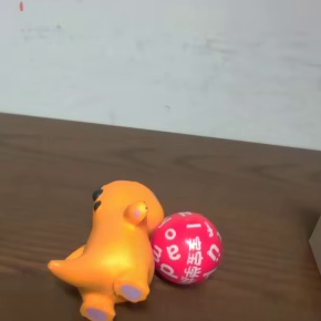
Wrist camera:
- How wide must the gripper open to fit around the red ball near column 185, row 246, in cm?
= 5.6
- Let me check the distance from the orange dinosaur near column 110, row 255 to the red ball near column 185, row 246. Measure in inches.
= 2.6
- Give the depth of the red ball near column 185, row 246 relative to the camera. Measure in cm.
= 29.1
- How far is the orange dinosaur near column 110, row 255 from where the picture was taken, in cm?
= 25.8
